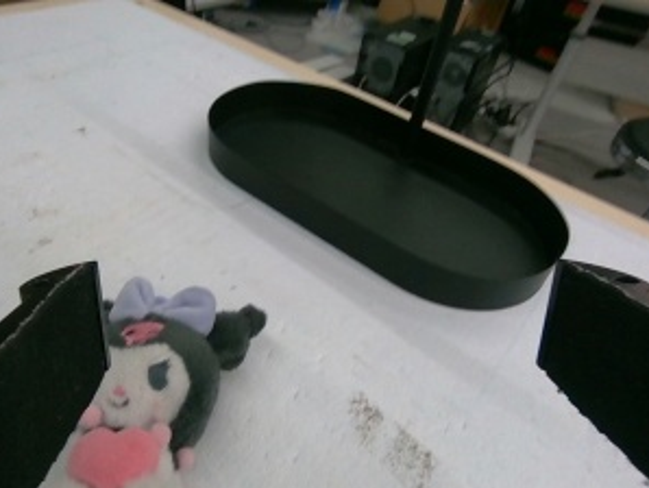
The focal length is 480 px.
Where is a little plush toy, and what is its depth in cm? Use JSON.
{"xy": [177, 343], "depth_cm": 19.7}
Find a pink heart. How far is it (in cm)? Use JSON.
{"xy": [114, 456], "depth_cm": 16.4}
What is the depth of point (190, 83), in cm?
49.4
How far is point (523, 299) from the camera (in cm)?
30.3
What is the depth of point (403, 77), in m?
1.574
